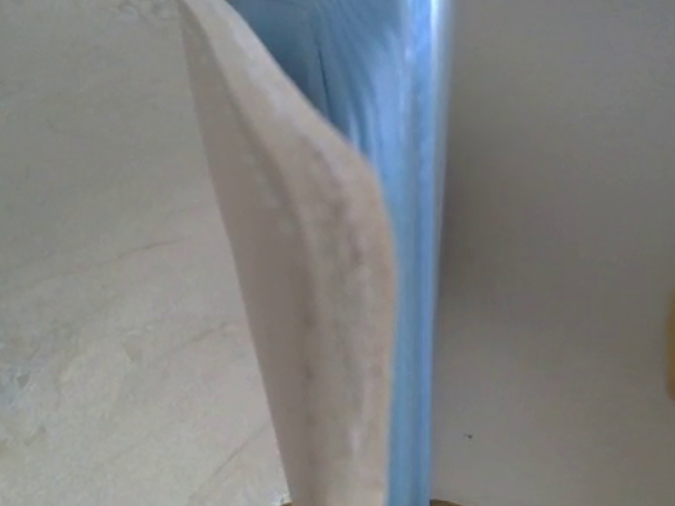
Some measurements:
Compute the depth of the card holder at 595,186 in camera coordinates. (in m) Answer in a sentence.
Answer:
The card holder at 595,186 sits 0.091 m from the camera.
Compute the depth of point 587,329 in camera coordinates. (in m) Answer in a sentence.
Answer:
Point 587,329 sits 0.098 m from the camera.
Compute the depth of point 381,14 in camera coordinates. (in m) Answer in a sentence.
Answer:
Point 381,14 sits 0.067 m from the camera.
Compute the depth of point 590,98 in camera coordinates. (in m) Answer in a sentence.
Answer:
Point 590,98 sits 0.087 m from the camera.
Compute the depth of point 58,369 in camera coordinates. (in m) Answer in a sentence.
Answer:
Point 58,369 sits 0.241 m from the camera.
